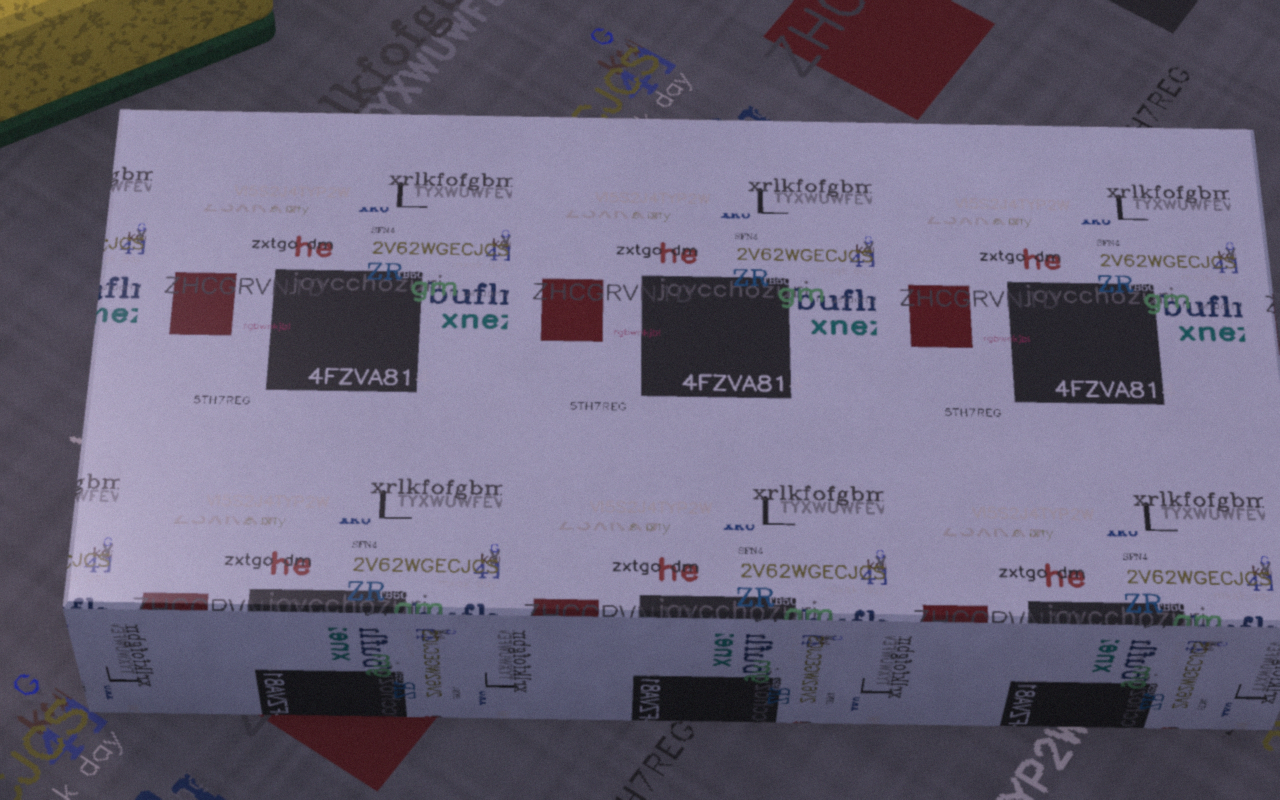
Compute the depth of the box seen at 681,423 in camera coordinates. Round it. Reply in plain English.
The range from the camera to the box seen at 681,423 is 51cm.
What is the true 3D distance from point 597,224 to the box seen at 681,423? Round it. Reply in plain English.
The direct distance between point 597,224 and the box seen at 681,423 works out to 4cm.
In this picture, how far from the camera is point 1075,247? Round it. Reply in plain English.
Point 1075,247 appears at a camera distance of 53cm.
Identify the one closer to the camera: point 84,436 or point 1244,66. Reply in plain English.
Between point 84,436 and point 1244,66, the lens is nearest to point 84,436.
